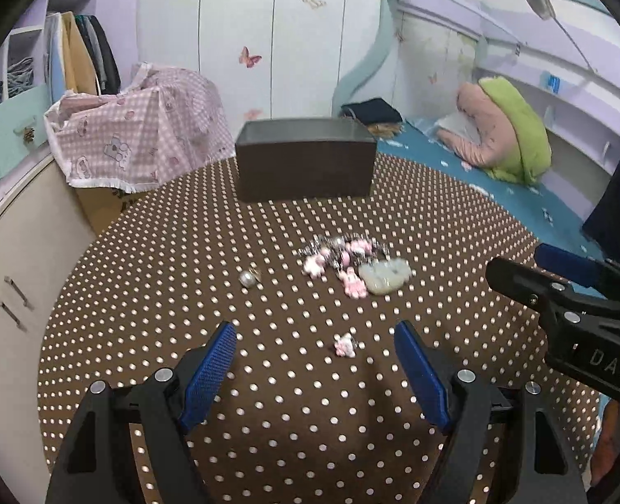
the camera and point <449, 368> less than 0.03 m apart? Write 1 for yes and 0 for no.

0

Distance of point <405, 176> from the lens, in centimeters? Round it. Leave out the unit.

32

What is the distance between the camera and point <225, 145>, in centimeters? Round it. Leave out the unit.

114

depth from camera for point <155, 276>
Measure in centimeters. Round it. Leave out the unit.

19

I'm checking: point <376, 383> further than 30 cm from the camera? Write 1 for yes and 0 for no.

0

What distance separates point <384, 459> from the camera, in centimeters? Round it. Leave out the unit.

10

